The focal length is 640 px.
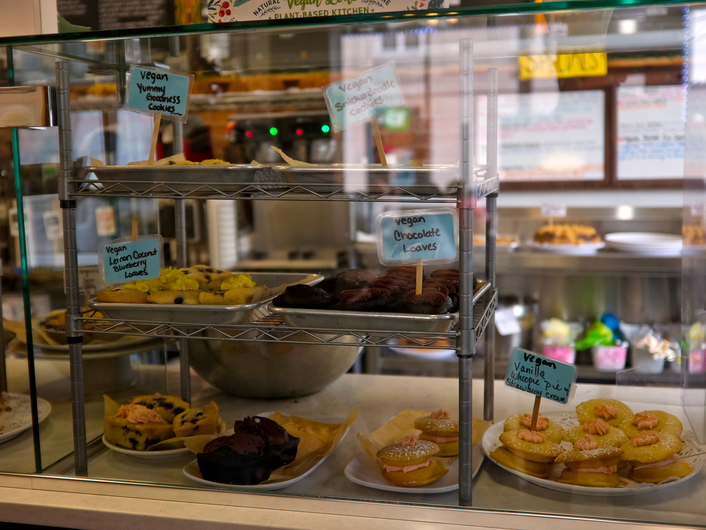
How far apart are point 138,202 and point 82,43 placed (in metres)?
0.53

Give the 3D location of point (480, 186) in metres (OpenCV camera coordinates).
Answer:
(0.21, -0.13, 1.07)

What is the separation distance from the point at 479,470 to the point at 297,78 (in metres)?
1.71

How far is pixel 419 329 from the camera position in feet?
3.45

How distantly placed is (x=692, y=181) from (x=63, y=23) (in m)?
1.49

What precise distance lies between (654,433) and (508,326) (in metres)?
0.96

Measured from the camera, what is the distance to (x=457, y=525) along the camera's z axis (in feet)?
3.33

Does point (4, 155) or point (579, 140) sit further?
point (579, 140)

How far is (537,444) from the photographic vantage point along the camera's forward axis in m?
1.14

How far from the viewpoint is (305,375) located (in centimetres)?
152

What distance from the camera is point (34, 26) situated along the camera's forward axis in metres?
1.56

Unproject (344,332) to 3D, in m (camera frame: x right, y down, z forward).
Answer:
(-0.01, 0.11, 1.08)

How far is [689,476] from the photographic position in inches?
42.2

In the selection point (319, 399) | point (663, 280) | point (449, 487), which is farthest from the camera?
point (663, 280)

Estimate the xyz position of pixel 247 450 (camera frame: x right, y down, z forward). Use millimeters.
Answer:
(-187, 329, 1137)

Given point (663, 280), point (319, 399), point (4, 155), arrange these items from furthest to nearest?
1. point (663, 280)
2. point (319, 399)
3. point (4, 155)

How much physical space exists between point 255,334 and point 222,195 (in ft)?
0.85

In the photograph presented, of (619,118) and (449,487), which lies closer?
(449,487)

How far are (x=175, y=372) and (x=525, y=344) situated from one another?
71.8 inches

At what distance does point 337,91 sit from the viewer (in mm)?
1107

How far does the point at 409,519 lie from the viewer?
1029 mm

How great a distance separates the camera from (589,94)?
314 centimetres
